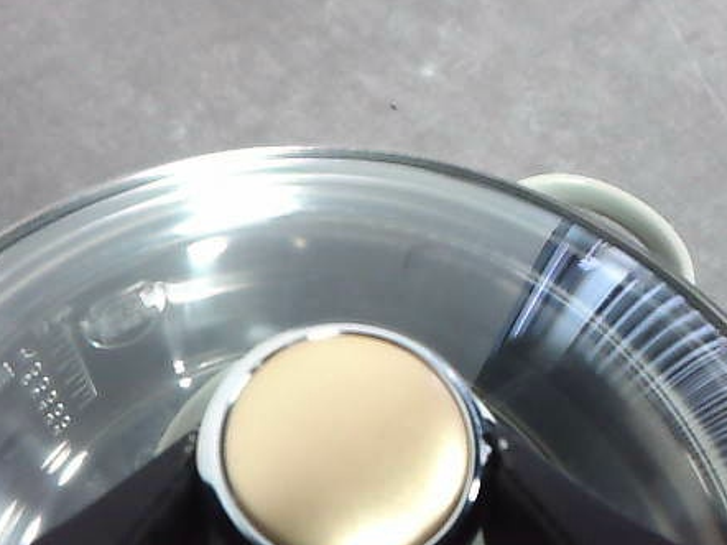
depth from camera for point (107, 498)
(Unit: mm) Digits only.
Answer: 99
Where along the depth axis is point (206, 25), counting from the camera, in mm? Digits only.
Answer: 463
Is point (708, 363) farther from the camera than point (648, 122), or is it the other way around?
Answer: point (648, 122)
Distance, point (694, 293) to point (206, 25), in mm? Digits only.
Answer: 356
